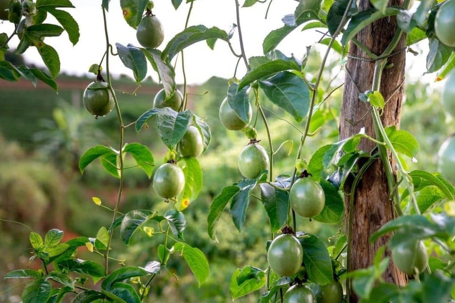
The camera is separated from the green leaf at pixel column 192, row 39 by 106.0 centimeters.
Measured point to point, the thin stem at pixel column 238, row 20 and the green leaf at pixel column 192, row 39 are 7.4 centimeters apart.
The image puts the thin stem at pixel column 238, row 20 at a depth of 105.6 centimeters.
